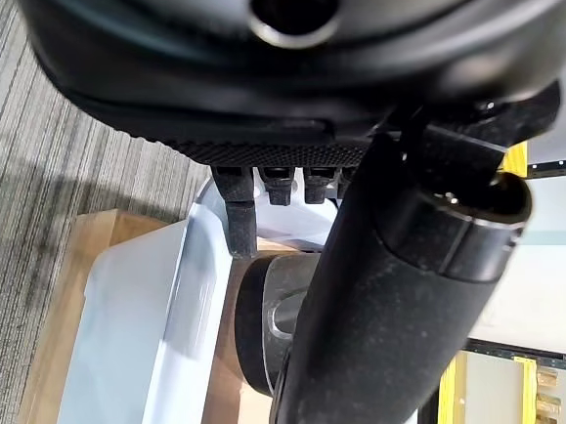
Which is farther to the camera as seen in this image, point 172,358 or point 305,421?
point 172,358

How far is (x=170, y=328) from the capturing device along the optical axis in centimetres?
18.2

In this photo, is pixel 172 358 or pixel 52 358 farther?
pixel 52 358

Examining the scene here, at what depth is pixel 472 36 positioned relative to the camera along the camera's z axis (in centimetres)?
4.2

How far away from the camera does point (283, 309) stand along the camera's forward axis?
0.920ft

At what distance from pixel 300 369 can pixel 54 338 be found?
0.514m

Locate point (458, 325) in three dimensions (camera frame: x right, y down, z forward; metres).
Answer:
(0.040, 0.026, 0.064)

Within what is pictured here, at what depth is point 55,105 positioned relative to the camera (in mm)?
505

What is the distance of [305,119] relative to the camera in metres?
0.059

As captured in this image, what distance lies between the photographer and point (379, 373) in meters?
0.075

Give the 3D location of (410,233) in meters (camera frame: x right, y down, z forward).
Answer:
(0.026, 0.005, 0.059)

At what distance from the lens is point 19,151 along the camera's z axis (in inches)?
18.64

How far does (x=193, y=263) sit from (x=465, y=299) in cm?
16.0

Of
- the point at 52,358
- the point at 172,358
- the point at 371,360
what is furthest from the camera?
the point at 52,358

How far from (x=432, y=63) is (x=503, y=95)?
1.7 cm

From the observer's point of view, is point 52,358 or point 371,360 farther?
point 52,358

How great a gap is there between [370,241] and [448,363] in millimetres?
39

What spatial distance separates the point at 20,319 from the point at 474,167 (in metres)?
0.624

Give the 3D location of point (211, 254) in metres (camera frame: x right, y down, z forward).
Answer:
(-0.045, 0.027, 0.191)

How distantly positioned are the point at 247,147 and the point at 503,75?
0.182 ft

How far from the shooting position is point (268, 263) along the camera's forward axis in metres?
0.291

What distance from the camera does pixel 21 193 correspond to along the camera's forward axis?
0.475 m

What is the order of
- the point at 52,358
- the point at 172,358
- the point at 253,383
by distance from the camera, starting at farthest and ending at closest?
the point at 52,358 → the point at 253,383 → the point at 172,358
